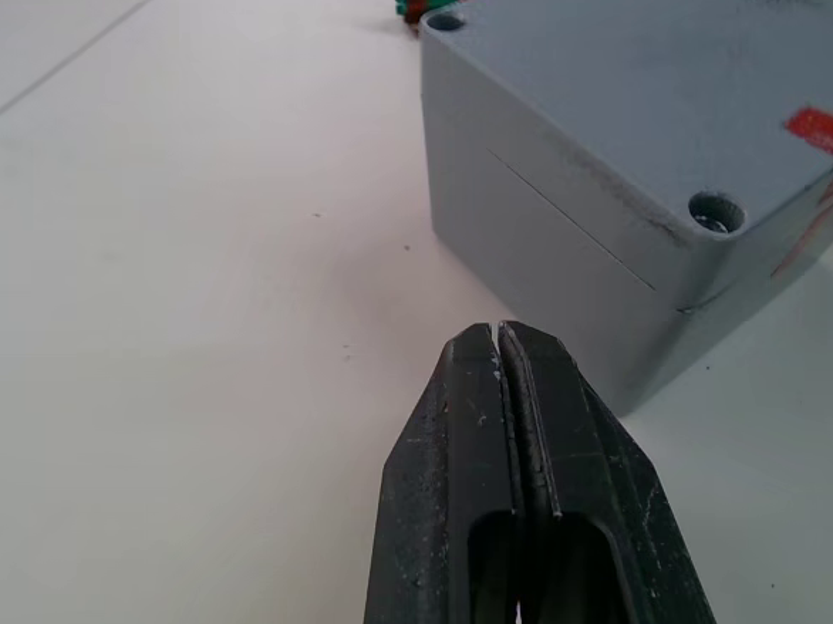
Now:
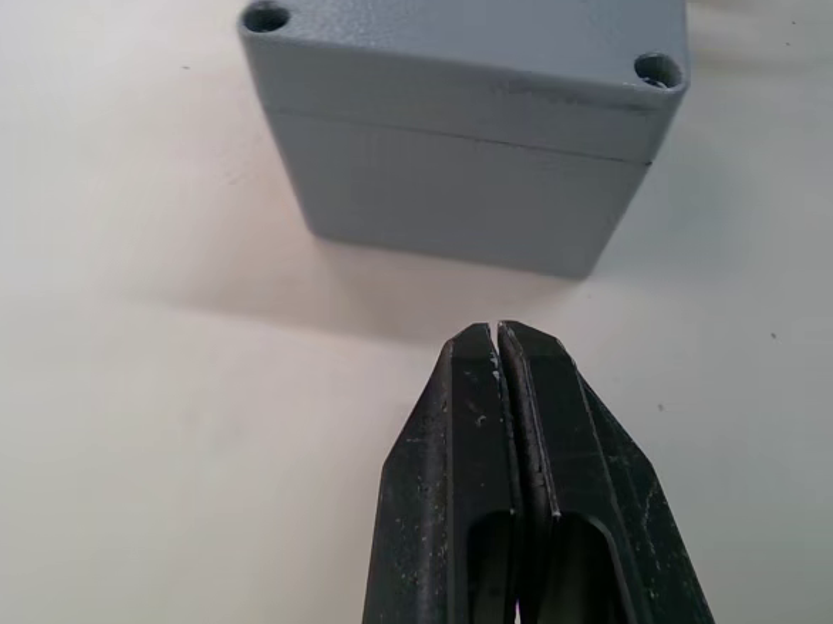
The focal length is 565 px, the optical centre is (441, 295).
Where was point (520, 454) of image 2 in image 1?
on the gripper
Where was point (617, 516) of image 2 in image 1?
on the gripper
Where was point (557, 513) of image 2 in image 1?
on the gripper
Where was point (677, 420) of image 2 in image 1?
out of view
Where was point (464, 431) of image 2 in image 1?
on the gripper
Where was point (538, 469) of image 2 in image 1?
on the gripper
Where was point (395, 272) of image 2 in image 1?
hidden
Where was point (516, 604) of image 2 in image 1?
on the gripper
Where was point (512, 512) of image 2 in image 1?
on the gripper
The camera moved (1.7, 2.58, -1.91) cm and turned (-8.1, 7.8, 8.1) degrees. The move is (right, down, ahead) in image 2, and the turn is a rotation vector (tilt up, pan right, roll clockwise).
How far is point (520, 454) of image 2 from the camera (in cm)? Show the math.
In image 1: it moves with the camera, so can't triangulate
Estimated depth ~ 6.6 cm
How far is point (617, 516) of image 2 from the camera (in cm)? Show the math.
In image 1: it moves with the camera, so can't triangulate
Estimated depth ~ 5.8 cm
